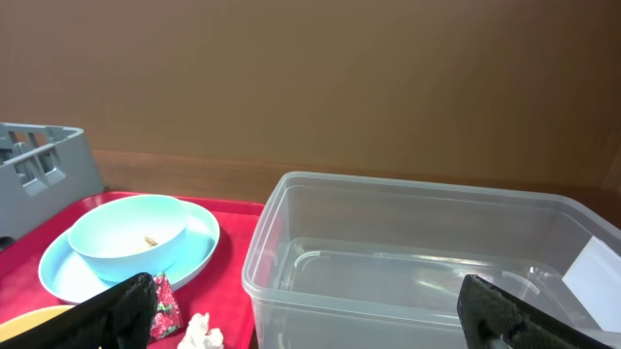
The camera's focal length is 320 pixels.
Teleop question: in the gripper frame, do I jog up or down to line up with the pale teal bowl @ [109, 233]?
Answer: For pointing at the pale teal bowl @ [109, 233], the required vertical shift in the gripper's frame is down.
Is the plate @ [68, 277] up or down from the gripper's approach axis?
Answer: For pointing at the plate @ [68, 277], the required vertical shift in the tool frame is down.
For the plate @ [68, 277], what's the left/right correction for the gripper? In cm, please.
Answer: For the fingers to line up with the plate @ [68, 277], the hand should shift 25.3 cm left.
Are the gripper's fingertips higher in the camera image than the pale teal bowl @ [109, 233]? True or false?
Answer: False.
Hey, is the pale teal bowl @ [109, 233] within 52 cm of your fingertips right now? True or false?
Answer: True.
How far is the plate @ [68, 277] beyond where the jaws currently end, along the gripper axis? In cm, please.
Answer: The remaining forward travel before the fingers are even with the plate @ [68, 277] is 17.9 cm.
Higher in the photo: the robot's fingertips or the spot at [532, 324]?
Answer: In the photo, the robot's fingertips appear higher than the spot at [532, 324].
